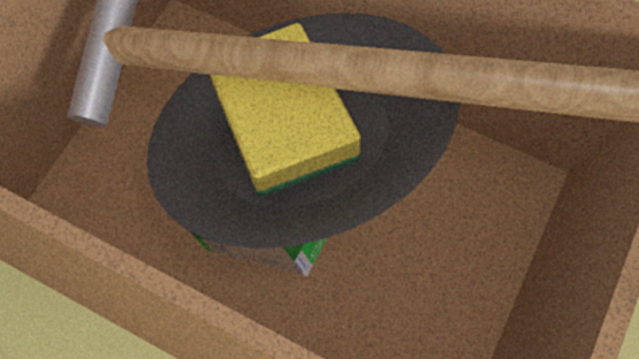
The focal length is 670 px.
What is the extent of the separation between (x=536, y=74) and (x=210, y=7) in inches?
13.12

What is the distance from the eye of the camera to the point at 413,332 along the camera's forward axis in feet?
1.69

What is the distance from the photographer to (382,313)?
1.698ft

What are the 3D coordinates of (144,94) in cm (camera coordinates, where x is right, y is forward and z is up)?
(-15.3, 57.7, 7.5)

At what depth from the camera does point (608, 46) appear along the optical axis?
1.560 ft

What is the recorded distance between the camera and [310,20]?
0.49 meters

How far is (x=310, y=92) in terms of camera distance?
42.3 cm

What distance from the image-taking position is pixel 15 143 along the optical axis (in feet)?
1.53

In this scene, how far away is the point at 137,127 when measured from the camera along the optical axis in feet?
1.84

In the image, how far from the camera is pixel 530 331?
0.46 metres

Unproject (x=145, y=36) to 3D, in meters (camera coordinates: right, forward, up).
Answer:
(-0.112, 0.429, 0.092)

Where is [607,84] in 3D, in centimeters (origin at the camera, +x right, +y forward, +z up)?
(14.0, 36.7, 4.6)

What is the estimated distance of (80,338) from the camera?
18.83 inches

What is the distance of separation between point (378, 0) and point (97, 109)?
0.23 m
